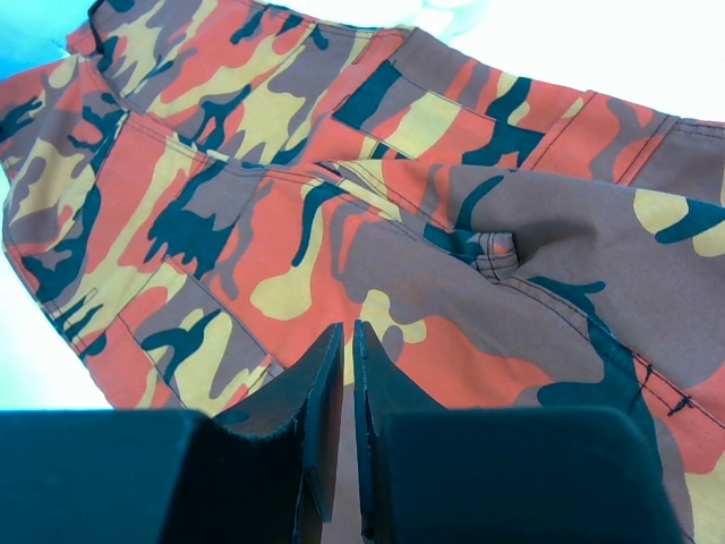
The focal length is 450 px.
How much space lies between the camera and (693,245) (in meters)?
0.206

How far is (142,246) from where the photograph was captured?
16.00 inches

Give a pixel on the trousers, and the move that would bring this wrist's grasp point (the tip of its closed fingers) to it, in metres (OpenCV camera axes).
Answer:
(282, 205), offset (-0.058, -0.072, 0.193)

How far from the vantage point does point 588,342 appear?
212 millimetres

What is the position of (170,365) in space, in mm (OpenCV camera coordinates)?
(-148, 69, 340)

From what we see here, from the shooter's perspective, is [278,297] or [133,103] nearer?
[278,297]

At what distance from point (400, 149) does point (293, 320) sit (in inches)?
5.74

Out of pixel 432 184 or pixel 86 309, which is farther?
pixel 86 309

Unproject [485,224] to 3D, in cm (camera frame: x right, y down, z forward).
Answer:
(7.3, -3.0, 27.0)

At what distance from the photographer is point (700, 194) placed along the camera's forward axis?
25.2 cm

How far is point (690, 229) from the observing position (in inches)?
8.20

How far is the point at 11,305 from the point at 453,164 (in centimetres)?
44.4

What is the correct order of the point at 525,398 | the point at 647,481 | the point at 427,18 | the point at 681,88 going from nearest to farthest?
1. the point at 647,481
2. the point at 525,398
3. the point at 681,88
4. the point at 427,18

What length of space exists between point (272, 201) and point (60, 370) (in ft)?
0.774

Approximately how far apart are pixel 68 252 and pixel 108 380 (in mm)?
163

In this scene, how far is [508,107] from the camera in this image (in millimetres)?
326

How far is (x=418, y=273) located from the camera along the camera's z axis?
263 millimetres

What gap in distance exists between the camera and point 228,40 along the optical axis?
0.498 meters
